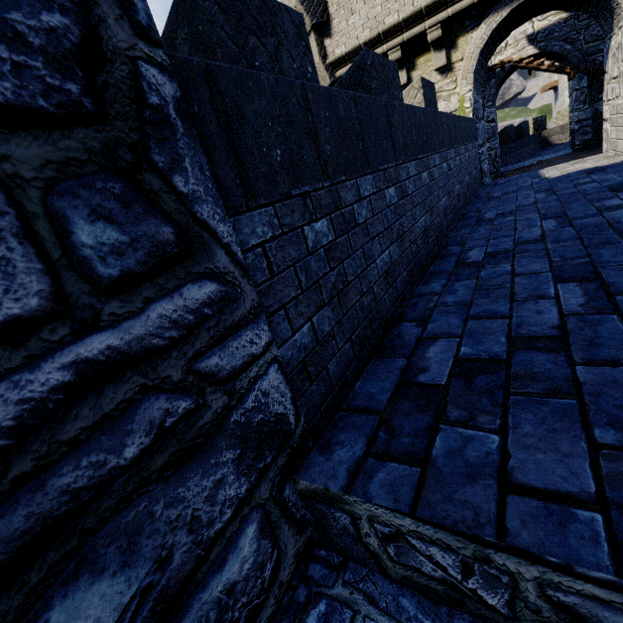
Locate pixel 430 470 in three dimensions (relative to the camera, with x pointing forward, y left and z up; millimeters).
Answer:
(1258, -469, -630)

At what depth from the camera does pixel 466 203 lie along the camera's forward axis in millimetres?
6368

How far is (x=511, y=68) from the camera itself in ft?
44.7

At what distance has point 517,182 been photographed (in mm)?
7586

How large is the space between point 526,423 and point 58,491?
5.25 ft

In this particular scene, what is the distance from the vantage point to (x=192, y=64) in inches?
45.1

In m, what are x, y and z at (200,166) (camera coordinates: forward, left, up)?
(1.13, 0.39, 0.52)

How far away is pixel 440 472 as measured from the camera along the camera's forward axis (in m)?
1.24

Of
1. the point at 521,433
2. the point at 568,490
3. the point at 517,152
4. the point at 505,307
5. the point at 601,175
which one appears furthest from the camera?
the point at 517,152

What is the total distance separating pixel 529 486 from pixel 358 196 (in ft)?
6.11

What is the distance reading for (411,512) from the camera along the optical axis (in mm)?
1144

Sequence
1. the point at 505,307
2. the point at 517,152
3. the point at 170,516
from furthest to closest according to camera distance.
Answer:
the point at 517,152 → the point at 505,307 → the point at 170,516

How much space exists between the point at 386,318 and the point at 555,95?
6521 centimetres

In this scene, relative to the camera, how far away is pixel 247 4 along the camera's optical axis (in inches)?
91.7

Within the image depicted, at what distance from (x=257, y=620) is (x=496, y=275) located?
289 centimetres

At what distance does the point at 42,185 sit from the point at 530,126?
28107mm

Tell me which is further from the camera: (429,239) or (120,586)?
(429,239)

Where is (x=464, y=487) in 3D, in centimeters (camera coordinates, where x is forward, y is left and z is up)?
(116, -56, -64)

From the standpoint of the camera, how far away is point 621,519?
0.95 metres

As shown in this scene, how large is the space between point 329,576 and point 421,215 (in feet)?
10.8

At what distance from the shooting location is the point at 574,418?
50.7 inches

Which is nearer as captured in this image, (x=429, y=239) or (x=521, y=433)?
(x=521, y=433)

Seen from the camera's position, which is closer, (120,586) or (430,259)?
(120,586)
